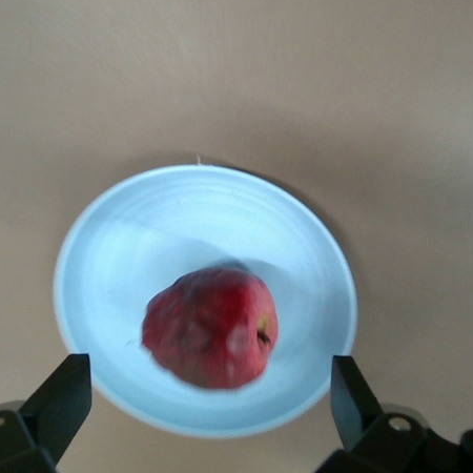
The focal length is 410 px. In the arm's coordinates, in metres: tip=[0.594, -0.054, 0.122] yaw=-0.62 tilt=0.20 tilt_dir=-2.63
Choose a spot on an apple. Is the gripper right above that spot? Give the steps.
Apple: pixel (209, 327)
Going straight down, the gripper lands at: (226, 313)
Error right in the image ≈ -0.009 m
Error up in the image ≈ -0.006 m
Image right, in the arm's axes = (cos(yaw), sin(yaw)) = (cos(-0.62), sin(-0.62)) = (0.814, -0.581)
Image up, in the arm's axes = (-sin(yaw), cos(yaw)) = (0.581, 0.814)
Move = error right × image right + error up × image up = -0.009 × (0.814, -0.581) + (-0.006) × (0.581, 0.814) = (-0.011, 0.000) m
Target = tip + move = (0.594, -0.054) + (-0.011, 0.000) = (0.583, -0.054) m
Length of the move = √((-0.011)² + 0.000²) = 0.011 m
Lined up (within 0.02 m)? 0.011 < 0.02, so yes
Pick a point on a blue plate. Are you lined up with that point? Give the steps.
Blue plate: pixel (201, 231)
Going straight down, the gripper lands at: (226, 313)
Error right in the image ≈ -0.024 m
Error up in the image ≈ 0.026 m
Image right, in the arm's axes = (cos(yaw), sin(yaw)) = (cos(-0.62), sin(-0.62)) = (0.814, -0.581)
Image up, in the arm's axes = (-sin(yaw), cos(yaw)) = (0.581, 0.814)
Move = error right × image right + error up × image up = -0.024 × (0.814, -0.581) + 0.026 × (0.581, 0.814) = (-0.004, 0.035) m
Target = tip + move = (0.594, -0.054) + (-0.004, 0.035) = (0.590, -0.019) m
Length of the move = √((-0.004)² + 0.035²) = 0.035 m
Lined up (within 0.02 m)? 0.035 ≥ 0.02, so no
